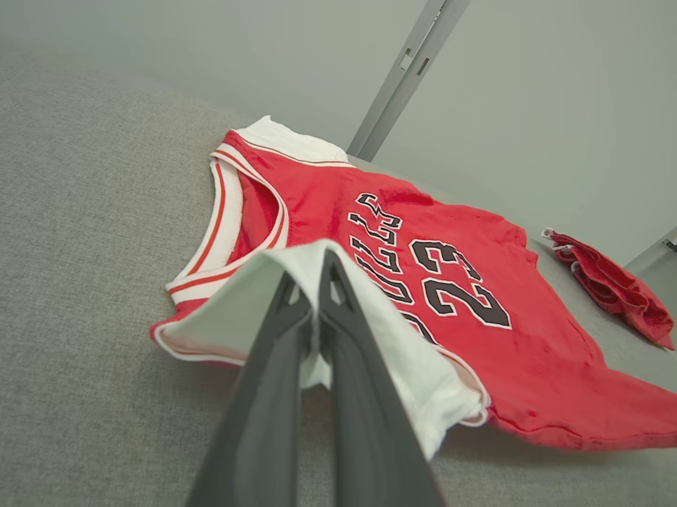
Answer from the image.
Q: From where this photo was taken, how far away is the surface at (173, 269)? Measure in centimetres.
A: That's 20.5 centimetres.
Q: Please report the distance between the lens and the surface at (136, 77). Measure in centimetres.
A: Roughly 37.1 centimetres from the viewpoint.
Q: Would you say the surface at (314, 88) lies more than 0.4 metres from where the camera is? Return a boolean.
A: true
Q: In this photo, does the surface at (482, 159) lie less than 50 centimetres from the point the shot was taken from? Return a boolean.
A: false
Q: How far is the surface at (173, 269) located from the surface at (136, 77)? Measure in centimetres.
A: Just about 30.6 centimetres.
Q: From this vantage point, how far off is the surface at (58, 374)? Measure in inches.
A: Looks like 5.6 inches.
